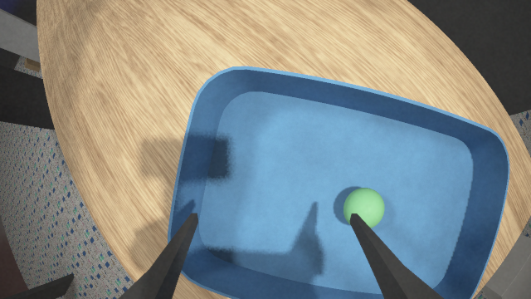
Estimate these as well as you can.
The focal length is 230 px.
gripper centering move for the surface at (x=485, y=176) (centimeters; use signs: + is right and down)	(+24, -1)
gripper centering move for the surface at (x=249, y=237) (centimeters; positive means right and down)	(-2, +7)
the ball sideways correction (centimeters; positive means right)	+8
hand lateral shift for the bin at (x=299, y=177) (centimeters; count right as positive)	+3
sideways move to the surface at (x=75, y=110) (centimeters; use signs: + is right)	-35
